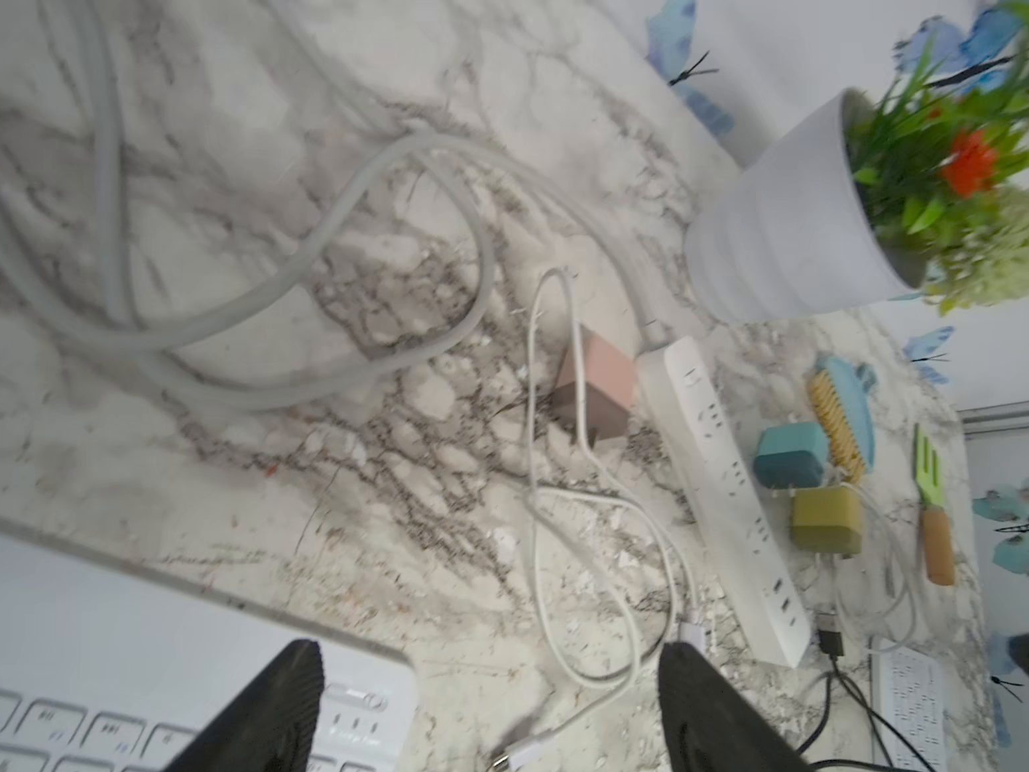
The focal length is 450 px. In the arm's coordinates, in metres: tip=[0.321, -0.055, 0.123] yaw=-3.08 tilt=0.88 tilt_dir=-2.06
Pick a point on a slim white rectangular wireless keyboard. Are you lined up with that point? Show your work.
Slim white rectangular wireless keyboard: pixel (40, 672)
Where the gripper would land, going straight down: (346, 595)
Error right in the image: about -0.092 m
Error up in the image: about -0.014 m
Image right, in the arm's axes = (cos(yaw), sin(yaw)) = (cos(-3.08), sin(-3.08)) = (-0.998, -0.062)
Image up, in the arm's axes = (-sin(yaw), cos(yaw)) = (0.062, -0.998)
Move = error right * image right + error up * image up = -0.092 * (-0.998, -0.062) + (-0.014) * (0.062, -0.998) = (0.091, 0.020) m
Goal = tip + move = (0.321, -0.055) + (0.091, 0.020) = (0.412, -0.035) m
Distance to move = sqrt(0.091^2 + 0.020^2) = 0.093 m
Lined up (within 0.02 m)? 0.093 >= 0.02, so no
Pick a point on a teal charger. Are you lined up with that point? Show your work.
Teal charger: pixel (791, 459)
Where the gripper would land, going straight down: (346, 595)
Error right in the image: about 0.321 m
Error up in the image: about 0.070 m
Image right, in the arm's axes = (cos(yaw), sin(yaw)) = (cos(-3.08), sin(-3.08)) = (-0.998, -0.062)
Image up, in the arm's axes = (-sin(yaw), cos(yaw)) = (0.062, -0.998)
Move = error right * image right + error up * image up = 0.321 * (-0.998, -0.062) + 0.070 * (0.062, -0.998) = (-0.316, -0.090) m
Goal = tip + move = (0.321, -0.055) + (-0.316, -0.090) = (0.005, -0.145) m
Distance to move = sqrt((-0.316)^2 + (-0.090)^2) = 0.329 m
Lined up (within 0.02 m)? 0.329 >= 0.02, so no
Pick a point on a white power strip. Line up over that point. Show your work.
White power strip: pixel (676, 374)
Where the gripper would land, going straight down: (346, 595)
Error right in the image: about 0.191 m
Error up in the image: about 0.113 m
Image right, in the arm's axes = (cos(yaw), sin(yaw)) = (cos(-3.08), sin(-3.08)) = (-0.998, -0.062)
Image up, in the arm's axes = (-sin(yaw), cos(yaw)) = (0.062, -0.998)
Move = error right * image right + error up * image up = 0.191 * (-0.998, -0.062) + 0.113 * (0.062, -0.998) = (-0.184, -0.125) m
Goal = tip + move = (0.321, -0.055) + (-0.184, -0.125) = (0.137, -0.180) m
Distance to move = sqrt((-0.184)^2 + (-0.125)^2) = 0.222 m
Already lined up (within 0.02 m)? 0.222 >= 0.02, so no
